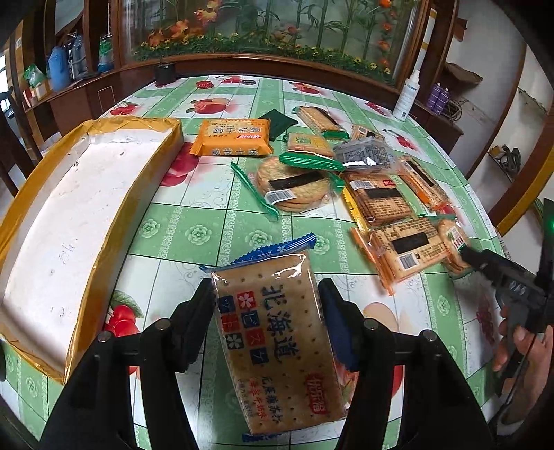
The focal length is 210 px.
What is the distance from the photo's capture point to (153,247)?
160 mm

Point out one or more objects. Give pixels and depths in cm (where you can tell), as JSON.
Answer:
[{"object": "yellow-rimmed white box", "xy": [69, 222]}, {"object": "orange pack", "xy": [234, 137], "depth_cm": 23.2}, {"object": "blue-edged cracker pack", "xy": [277, 332], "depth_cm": 9.7}, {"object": "white spray bottle", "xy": [408, 97], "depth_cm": 41.3}]

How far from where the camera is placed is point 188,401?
9.6 centimetres

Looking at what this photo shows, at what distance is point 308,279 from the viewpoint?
0.342ft

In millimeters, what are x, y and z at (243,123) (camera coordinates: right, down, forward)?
(-31, -135, 254)

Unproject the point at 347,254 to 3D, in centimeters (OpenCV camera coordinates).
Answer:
(7.1, 2.4, 17.8)

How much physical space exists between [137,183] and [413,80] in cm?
66.6

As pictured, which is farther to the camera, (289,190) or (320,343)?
(289,190)

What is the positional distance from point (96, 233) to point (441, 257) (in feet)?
1.134

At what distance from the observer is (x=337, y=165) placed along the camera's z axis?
20.6cm

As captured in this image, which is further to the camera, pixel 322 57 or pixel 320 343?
pixel 322 57

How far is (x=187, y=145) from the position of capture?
0.250 meters

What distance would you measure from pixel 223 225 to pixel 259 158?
0.346 feet

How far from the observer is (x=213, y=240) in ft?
0.567

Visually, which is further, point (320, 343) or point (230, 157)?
point (230, 157)

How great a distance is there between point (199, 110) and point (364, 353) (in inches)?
15.27

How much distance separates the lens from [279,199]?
18.4cm

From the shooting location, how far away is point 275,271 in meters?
0.107
